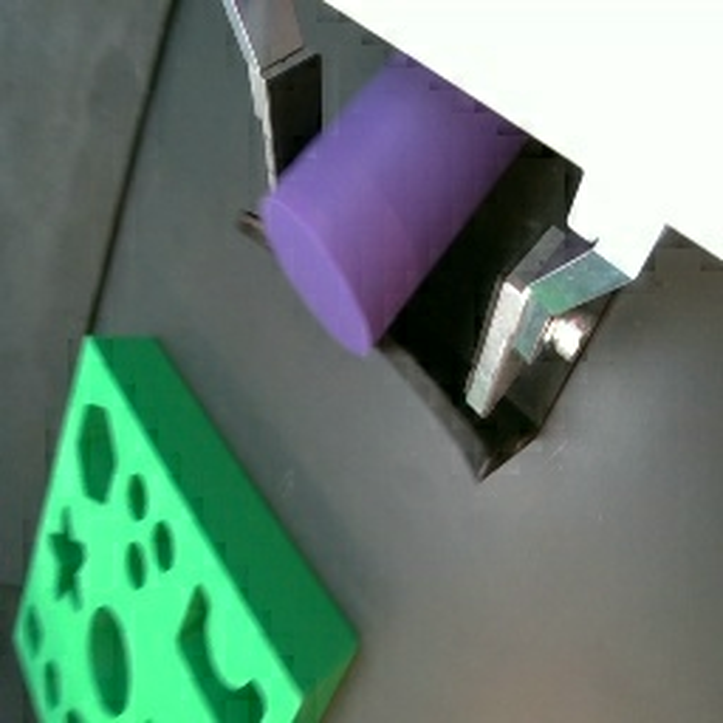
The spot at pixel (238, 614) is 50 mm above the table.
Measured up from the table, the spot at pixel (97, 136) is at 26 mm.
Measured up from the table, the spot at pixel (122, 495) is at 50 mm.
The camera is 199 mm above the table.
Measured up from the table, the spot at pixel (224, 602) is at 50 mm.
